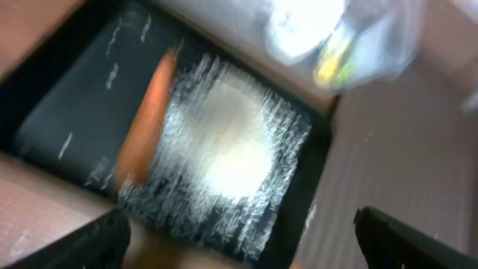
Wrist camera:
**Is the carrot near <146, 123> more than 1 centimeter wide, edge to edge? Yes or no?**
yes

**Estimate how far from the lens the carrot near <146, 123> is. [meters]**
0.215 meters

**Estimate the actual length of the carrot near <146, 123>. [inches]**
5.5 inches

